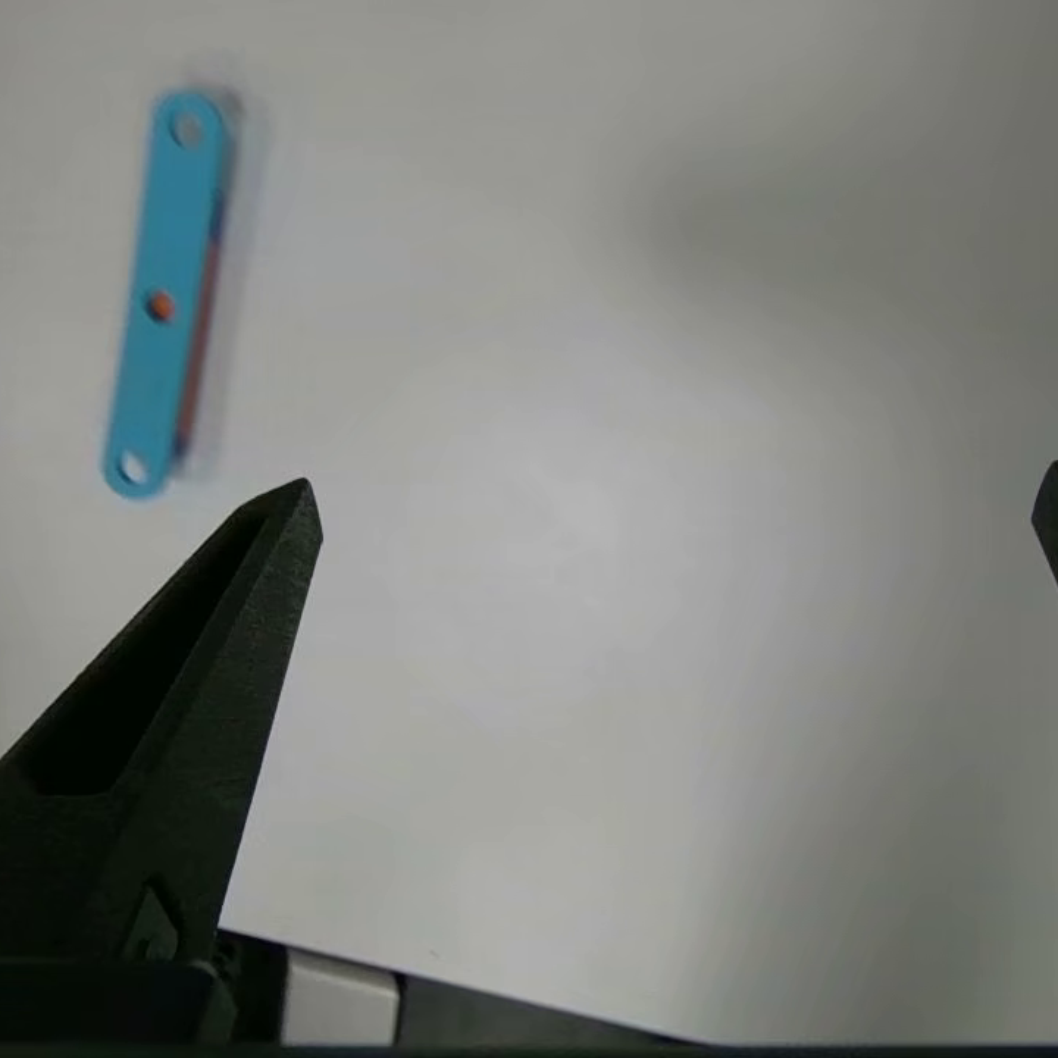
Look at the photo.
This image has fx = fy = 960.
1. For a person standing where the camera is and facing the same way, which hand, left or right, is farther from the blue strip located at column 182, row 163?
right
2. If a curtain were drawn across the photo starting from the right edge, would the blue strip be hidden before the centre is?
no
